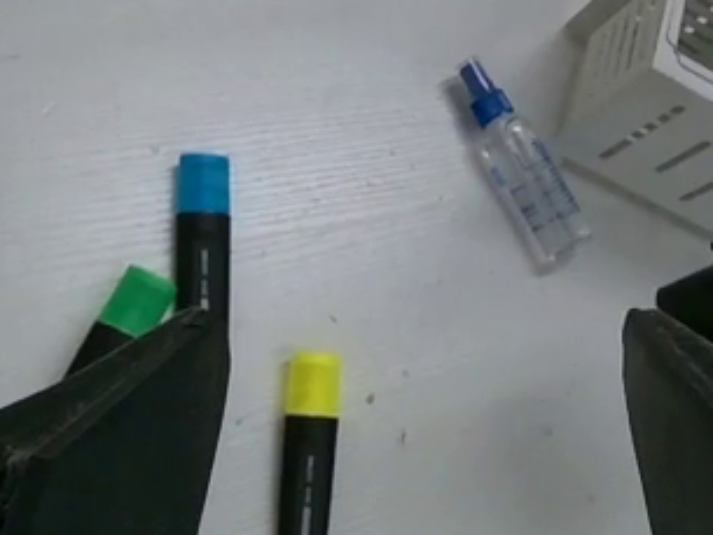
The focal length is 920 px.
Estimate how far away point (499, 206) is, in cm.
55.2
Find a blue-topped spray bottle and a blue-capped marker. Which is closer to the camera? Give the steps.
Blue-topped spray bottle: at (527, 178), depth ≈ 56.4 cm
Blue-capped marker: at (204, 225), depth ≈ 45.5 cm
Depths: 45.5 < 56.4
Closer: blue-capped marker
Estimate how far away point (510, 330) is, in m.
0.530
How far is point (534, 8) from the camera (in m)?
0.609
